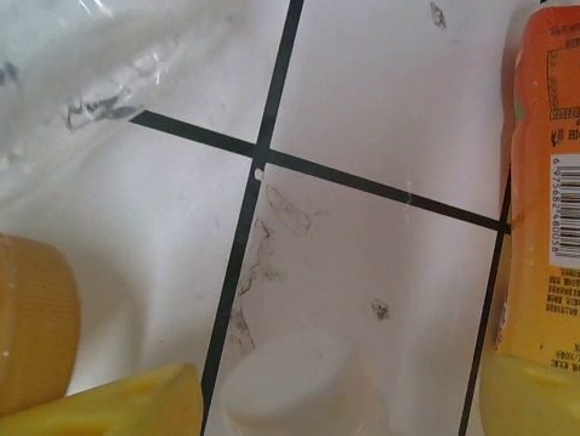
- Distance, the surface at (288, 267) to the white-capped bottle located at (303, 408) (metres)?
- Approximately 0.039 m.
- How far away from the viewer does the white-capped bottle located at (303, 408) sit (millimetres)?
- Approximately 134 mm.
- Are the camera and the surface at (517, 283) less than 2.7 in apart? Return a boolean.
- False
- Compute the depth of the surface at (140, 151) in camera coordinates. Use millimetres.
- Approximately 118 mm.
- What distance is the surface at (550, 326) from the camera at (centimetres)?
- Approximately 13.7 cm.
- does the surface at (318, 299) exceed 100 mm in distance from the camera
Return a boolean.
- True
